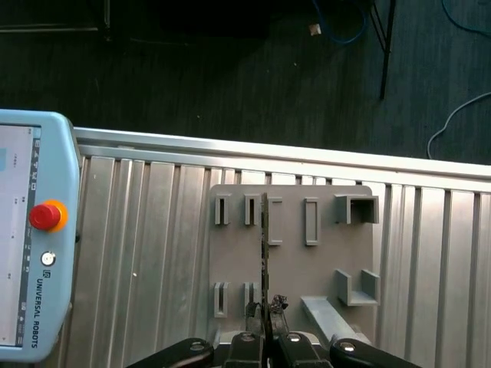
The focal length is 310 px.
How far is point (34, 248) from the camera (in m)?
0.348
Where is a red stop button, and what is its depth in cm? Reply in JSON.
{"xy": [44, 216], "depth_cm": 33.0}
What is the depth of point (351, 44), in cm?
120.6
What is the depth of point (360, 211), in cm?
38.5
